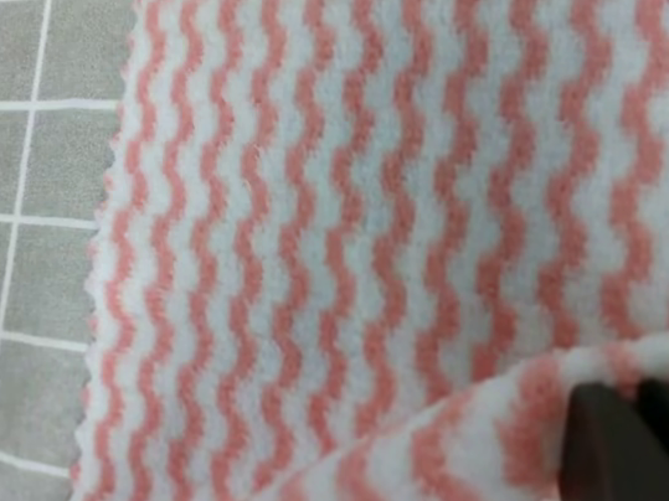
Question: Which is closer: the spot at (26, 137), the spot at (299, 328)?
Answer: spot at (299, 328)

